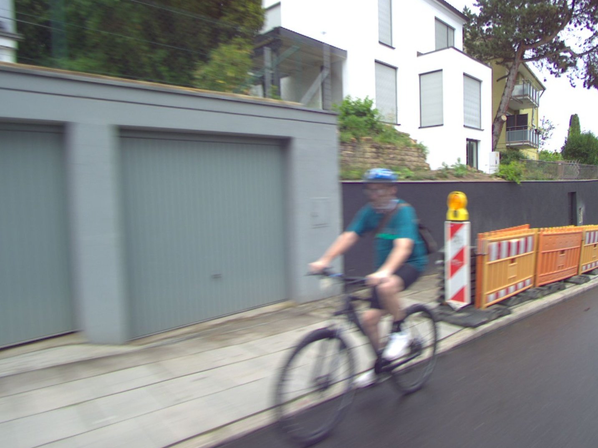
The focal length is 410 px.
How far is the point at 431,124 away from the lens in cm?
1817

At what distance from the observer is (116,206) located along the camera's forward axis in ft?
16.3

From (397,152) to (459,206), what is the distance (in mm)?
3184

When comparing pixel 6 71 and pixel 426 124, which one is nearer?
pixel 6 71

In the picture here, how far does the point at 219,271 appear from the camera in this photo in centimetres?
584

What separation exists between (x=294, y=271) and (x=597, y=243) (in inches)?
291

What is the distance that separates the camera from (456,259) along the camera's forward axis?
5.26 metres

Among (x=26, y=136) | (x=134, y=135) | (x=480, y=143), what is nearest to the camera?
(x=26, y=136)

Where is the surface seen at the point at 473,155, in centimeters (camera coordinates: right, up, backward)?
(913, 347, -2094)

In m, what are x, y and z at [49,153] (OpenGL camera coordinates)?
(-2.63, 0.73, -4.57)

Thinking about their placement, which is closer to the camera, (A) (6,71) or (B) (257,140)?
(A) (6,71)

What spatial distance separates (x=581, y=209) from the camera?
14.9 m

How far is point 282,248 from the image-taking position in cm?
650

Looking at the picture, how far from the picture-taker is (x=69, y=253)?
15.6 feet

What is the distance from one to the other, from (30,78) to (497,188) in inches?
384

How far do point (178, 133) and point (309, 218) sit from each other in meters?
2.27

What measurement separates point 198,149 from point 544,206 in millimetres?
11095

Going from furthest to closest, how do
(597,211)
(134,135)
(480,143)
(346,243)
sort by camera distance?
(480,143), (597,211), (134,135), (346,243)

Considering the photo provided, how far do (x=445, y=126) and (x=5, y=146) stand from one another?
651 inches

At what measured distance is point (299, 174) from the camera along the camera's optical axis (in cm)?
632

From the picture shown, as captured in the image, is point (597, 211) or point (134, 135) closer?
point (134, 135)

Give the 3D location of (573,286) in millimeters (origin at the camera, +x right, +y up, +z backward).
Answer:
(5235, -1141, -7588)

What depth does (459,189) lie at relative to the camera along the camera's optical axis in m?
9.08
